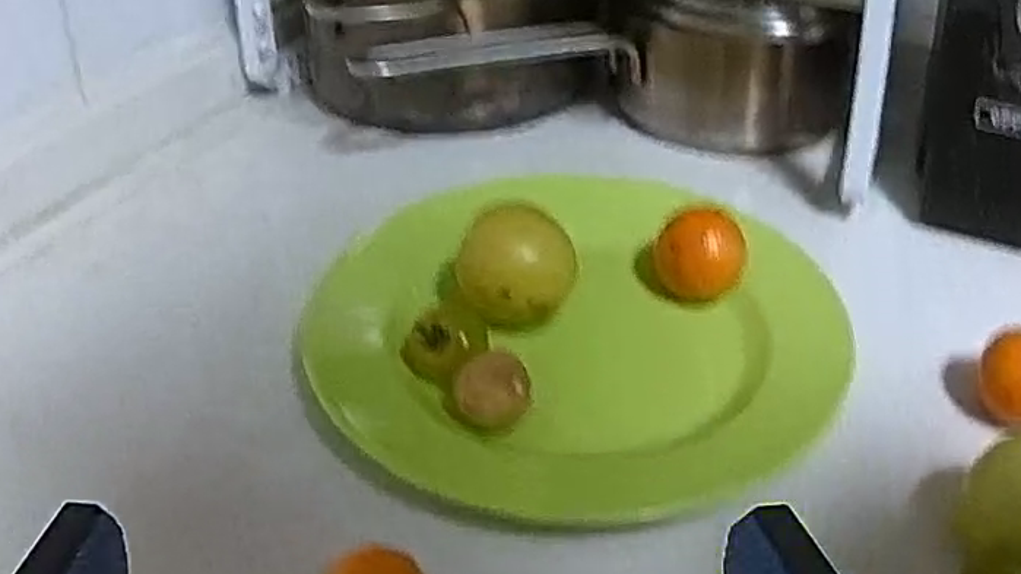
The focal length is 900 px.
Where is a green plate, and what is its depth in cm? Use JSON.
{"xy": [658, 402], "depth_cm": 32.7}
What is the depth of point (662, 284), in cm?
38.8
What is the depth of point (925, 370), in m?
0.34
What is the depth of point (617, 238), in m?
0.42
